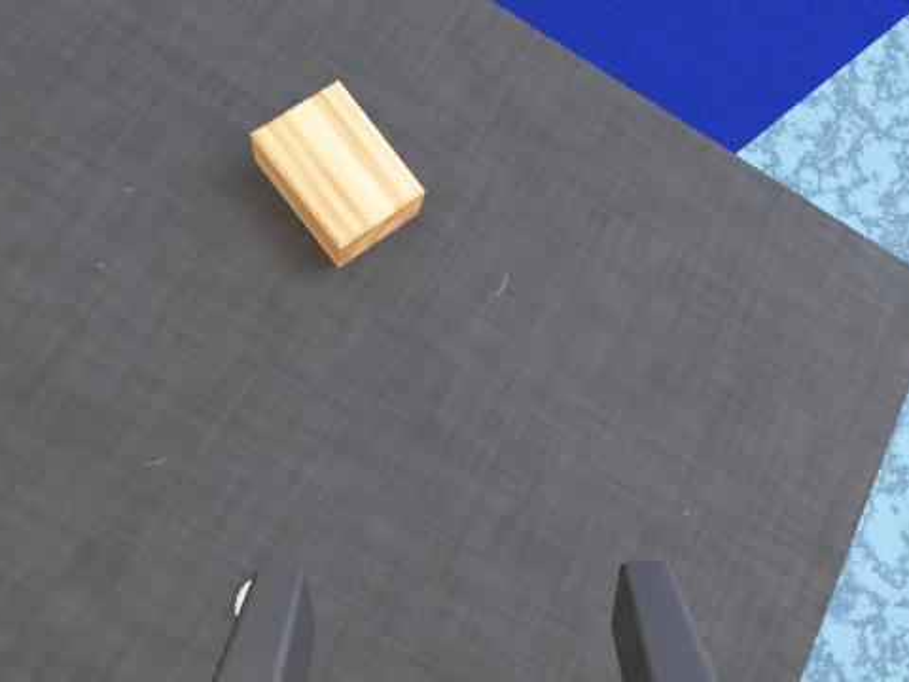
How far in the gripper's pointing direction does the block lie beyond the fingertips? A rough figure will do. 14 centimeters.
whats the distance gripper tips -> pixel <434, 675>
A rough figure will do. 12 centimeters.
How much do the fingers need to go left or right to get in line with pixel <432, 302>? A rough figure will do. Left: 1 centimeter.
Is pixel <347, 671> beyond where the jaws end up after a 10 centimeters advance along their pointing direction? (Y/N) N.
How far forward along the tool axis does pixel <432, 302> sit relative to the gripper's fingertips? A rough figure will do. 14 centimeters.
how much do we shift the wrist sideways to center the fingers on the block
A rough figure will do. Left: 4 centimeters.
